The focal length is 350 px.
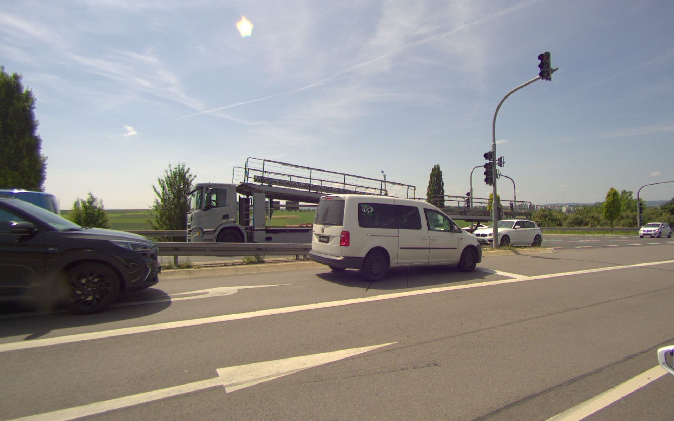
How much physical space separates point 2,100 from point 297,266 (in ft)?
68.2

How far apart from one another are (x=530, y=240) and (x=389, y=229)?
10405mm

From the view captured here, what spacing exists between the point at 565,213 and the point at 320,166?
58616 mm

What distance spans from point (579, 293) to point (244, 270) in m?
6.99

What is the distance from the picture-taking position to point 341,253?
282 inches

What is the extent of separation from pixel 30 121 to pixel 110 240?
817 inches

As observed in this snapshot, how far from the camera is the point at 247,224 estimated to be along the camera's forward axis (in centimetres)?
1487

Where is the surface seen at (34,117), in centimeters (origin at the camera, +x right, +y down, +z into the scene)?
(-1736, -523, 1970)

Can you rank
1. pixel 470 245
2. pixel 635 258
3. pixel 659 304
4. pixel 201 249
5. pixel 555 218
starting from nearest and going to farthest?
pixel 659 304 < pixel 201 249 < pixel 470 245 < pixel 635 258 < pixel 555 218

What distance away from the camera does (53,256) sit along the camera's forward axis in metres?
4.57

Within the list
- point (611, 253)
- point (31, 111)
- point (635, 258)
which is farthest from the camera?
point (31, 111)

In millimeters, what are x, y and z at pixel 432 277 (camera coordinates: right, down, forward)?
(2096, 1402, 7800)

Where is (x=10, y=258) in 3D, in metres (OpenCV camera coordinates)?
(-4.12, 0.55, 4.32)

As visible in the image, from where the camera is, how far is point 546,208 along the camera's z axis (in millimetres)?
59985

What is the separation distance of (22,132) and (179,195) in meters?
8.79

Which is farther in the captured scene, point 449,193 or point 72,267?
point 449,193

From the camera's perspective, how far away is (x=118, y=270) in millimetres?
5049

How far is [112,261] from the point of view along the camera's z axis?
16.4ft

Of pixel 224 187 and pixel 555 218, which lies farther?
pixel 555 218

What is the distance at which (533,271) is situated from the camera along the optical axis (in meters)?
8.83

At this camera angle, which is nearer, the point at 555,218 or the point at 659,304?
the point at 659,304

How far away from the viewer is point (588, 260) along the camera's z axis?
1110cm

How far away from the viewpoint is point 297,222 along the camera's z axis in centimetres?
1578
